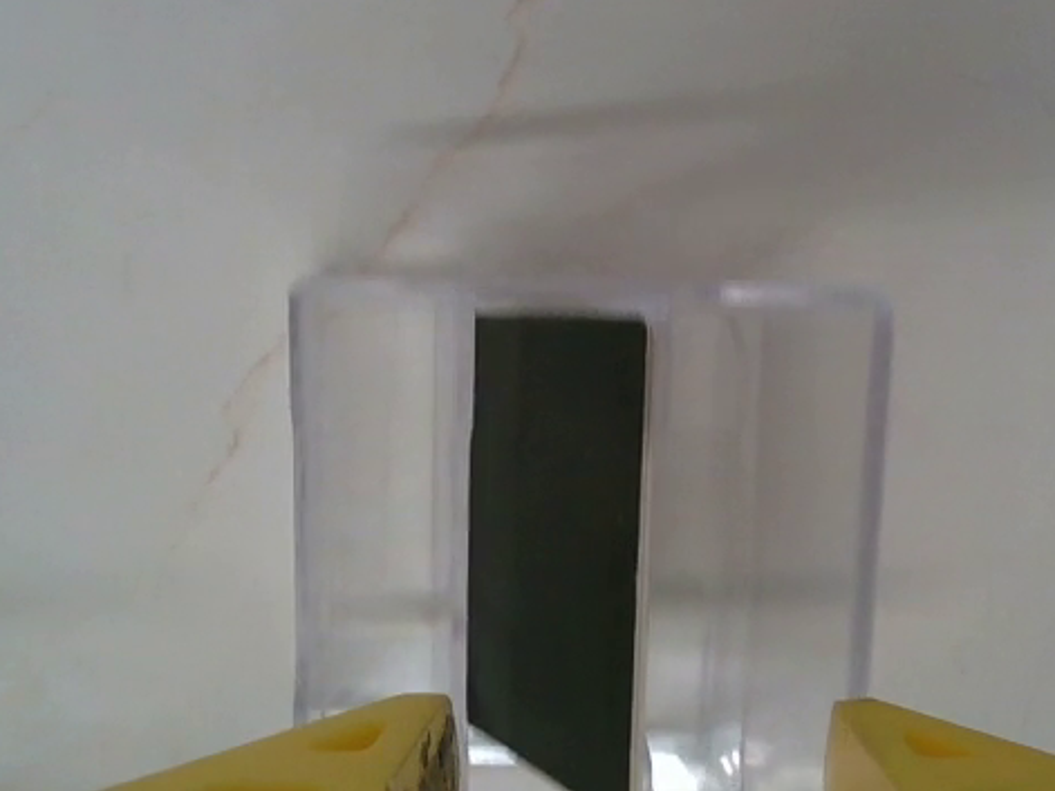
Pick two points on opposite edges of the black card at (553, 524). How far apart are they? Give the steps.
True size ~ 8.9 cm
Edges: (544, 773), (562, 316)
Size in pixels = sqrt((562 - 544)**2 + (773 - 316)**2) = 457 px
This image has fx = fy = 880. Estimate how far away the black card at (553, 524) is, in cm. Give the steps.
Depth = focal length * true size / size in pixels = 880 * 8.9 / 457 = 17.1 cm
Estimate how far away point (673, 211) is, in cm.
19.2
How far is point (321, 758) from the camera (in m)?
0.075
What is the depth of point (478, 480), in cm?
19.0
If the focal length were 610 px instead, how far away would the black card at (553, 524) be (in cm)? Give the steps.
Depth = focal length * true size / size in pixels = 610 * 8.9 / 457 = 11.9 cm
